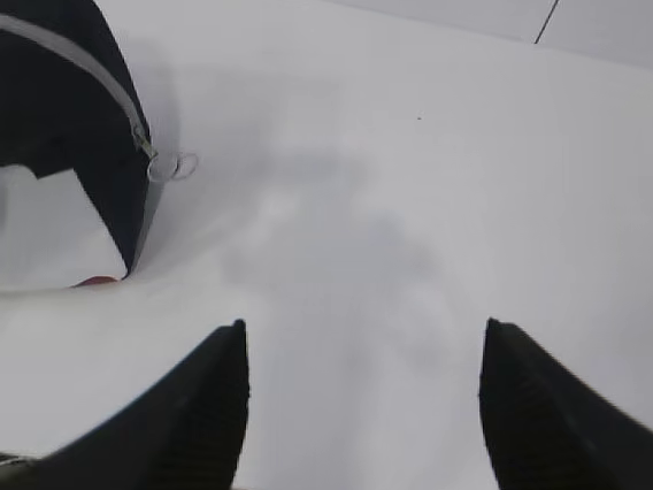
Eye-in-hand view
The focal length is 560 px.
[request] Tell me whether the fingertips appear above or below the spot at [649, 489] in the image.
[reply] above
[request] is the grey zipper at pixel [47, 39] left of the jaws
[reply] yes
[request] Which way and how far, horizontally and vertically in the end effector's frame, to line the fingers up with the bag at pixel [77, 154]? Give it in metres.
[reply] left 0.181 m, down 0.026 m
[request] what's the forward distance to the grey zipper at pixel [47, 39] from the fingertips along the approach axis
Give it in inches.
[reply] roughly 9.9 in
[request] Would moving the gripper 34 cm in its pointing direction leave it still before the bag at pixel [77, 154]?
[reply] no
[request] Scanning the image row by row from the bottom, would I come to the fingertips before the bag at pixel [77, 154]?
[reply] yes
